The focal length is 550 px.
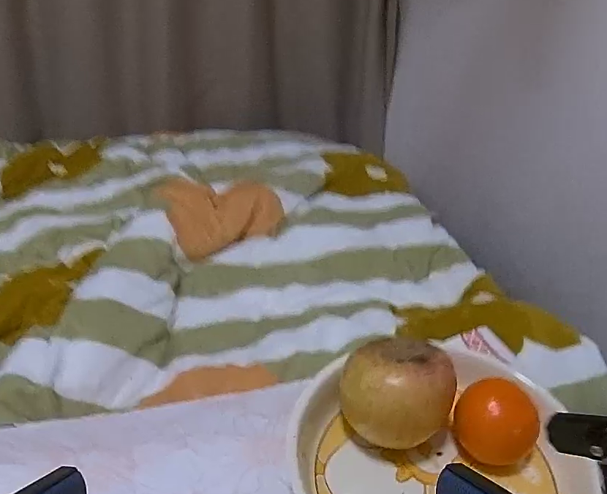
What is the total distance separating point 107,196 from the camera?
95.2cm

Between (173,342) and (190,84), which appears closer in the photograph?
(173,342)

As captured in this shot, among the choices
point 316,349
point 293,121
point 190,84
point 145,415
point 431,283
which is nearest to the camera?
point 145,415

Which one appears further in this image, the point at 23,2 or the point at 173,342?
the point at 23,2

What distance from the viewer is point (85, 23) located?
115.6 cm

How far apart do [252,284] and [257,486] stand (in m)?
0.510

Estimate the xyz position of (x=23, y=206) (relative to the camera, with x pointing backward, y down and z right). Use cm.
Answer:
(-90.7, -9.0, -50.2)

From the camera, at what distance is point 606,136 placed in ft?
2.529

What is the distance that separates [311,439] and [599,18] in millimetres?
804

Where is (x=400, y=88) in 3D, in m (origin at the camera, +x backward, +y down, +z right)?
(-1.319, -0.398, 0.241)

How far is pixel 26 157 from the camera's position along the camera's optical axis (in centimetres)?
106.0

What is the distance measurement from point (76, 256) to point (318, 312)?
375 millimetres

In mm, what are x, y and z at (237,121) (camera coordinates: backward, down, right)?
(-1437, -339, -171)

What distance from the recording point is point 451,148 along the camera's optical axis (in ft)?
3.827

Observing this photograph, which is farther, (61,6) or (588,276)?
(61,6)

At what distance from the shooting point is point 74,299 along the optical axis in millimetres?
638

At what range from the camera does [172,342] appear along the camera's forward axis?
672 mm

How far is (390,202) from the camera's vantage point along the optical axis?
1.027m

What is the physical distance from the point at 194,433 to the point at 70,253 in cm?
54.8

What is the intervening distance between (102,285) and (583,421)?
0.599 metres

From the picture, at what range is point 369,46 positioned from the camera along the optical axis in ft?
4.319

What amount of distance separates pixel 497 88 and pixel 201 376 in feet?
2.591

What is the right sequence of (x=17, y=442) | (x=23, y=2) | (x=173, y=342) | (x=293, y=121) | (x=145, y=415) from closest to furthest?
(x=17, y=442)
(x=145, y=415)
(x=173, y=342)
(x=23, y=2)
(x=293, y=121)
